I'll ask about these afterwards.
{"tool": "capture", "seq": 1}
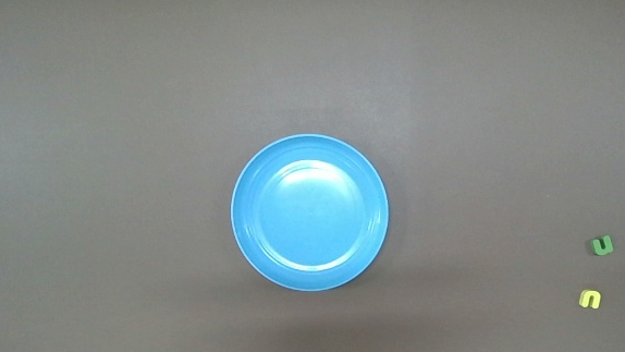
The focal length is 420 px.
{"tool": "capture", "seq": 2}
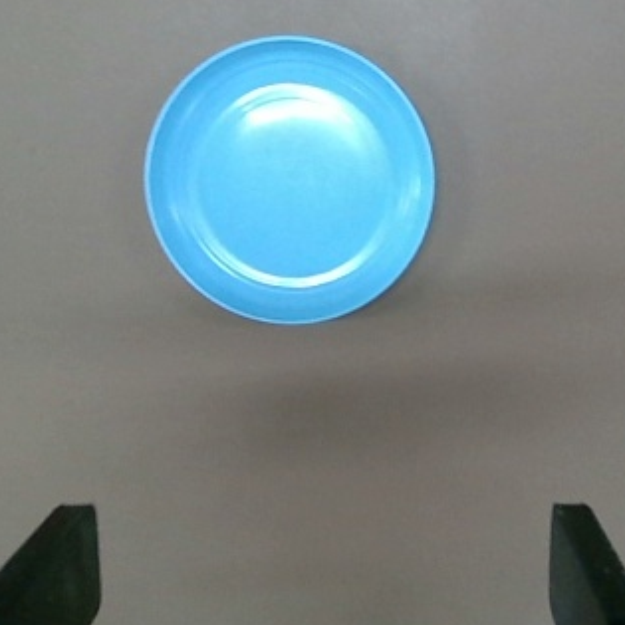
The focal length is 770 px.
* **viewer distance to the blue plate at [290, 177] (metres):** 0.54
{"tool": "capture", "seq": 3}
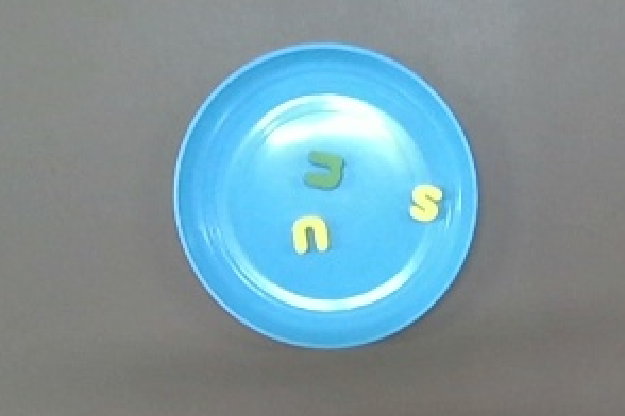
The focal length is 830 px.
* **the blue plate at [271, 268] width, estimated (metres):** 0.20
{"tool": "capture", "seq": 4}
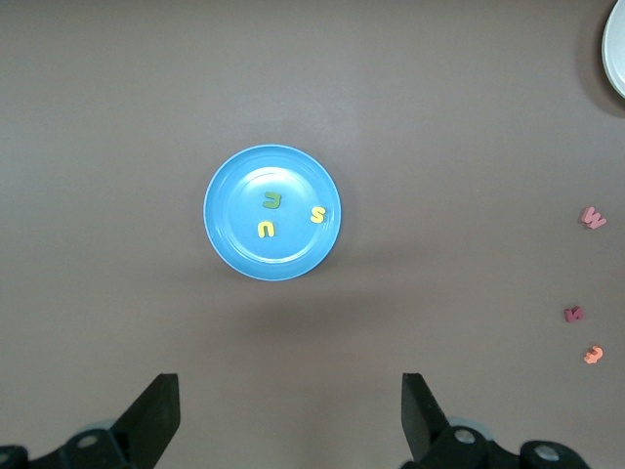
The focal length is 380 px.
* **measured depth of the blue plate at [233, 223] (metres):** 0.56
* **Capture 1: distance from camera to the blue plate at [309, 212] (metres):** 0.55
